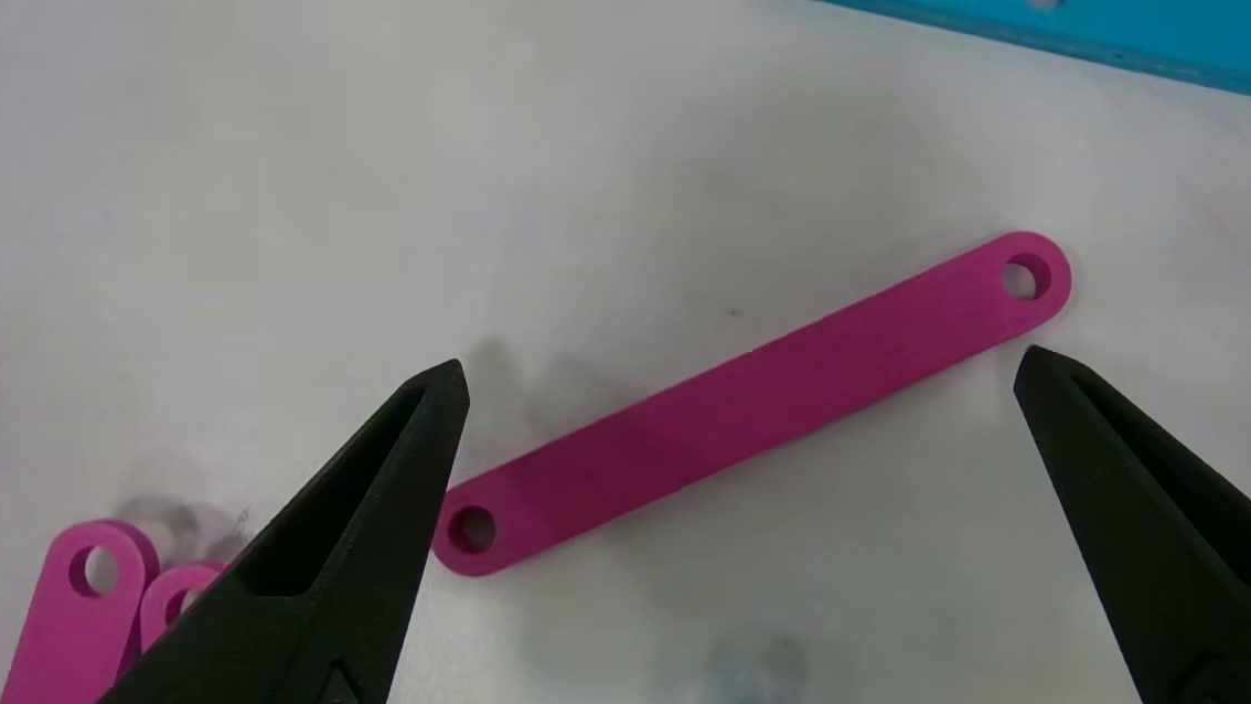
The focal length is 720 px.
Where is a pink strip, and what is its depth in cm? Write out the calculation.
Location: (880, 344)
Opposite edges: (730, 361), (770, 448)
Span in the image = √((770 - 730)² + (448 - 361)²) = 96 px
Actual span ≈ 1.8 cm
Distance = focal length × actual span / span in the image = 720 × 1.8 / 96 = 13.5 cm
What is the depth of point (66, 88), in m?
0.147
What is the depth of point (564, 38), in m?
0.144
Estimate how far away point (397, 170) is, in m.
0.144
